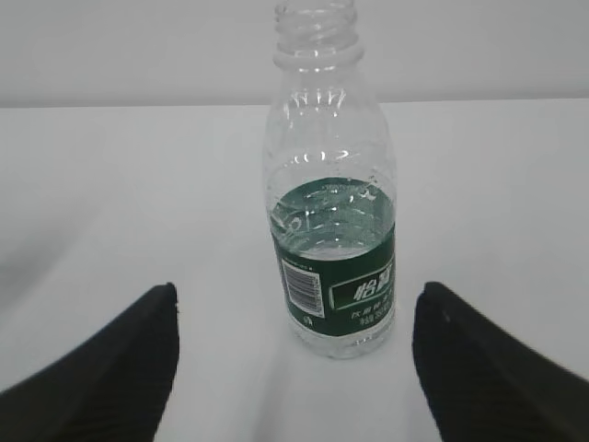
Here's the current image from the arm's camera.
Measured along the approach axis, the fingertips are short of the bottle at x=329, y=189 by 67 millimeters.
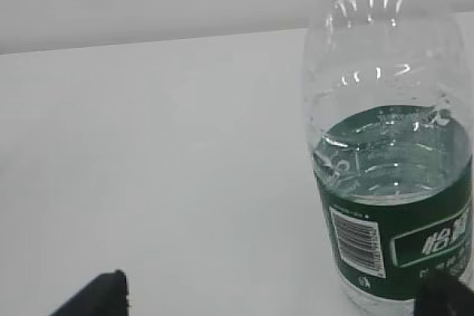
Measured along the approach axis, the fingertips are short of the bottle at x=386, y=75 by 69 millimeters.
